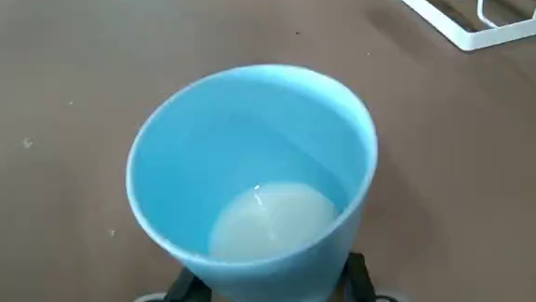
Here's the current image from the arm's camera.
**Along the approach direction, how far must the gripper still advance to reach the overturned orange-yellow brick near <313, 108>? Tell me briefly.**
I can't spot any overturned orange-yellow brick.

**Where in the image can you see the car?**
I don't see the car anywhere in the frame.

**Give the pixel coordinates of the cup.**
<256, 185>

